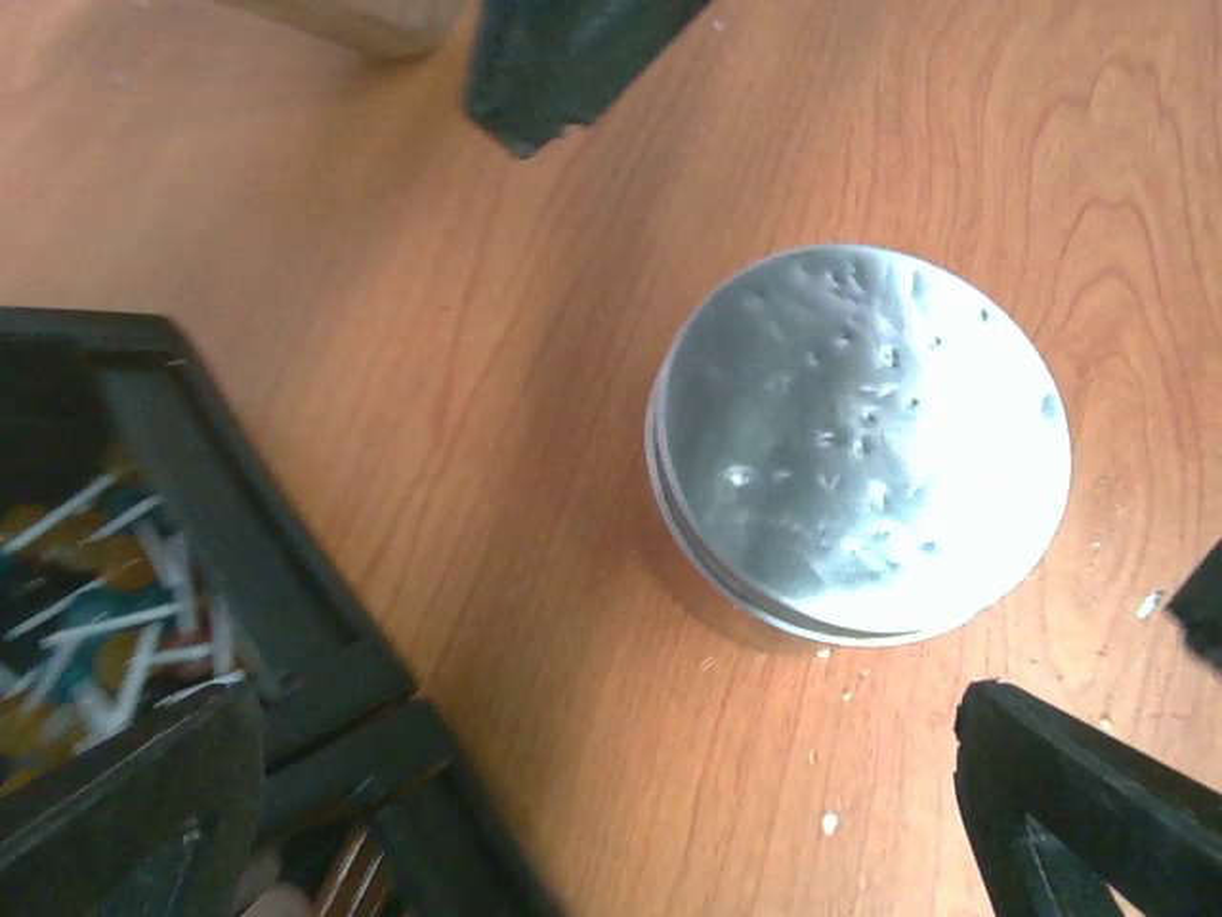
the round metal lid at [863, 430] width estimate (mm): 81
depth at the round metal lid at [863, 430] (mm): 147
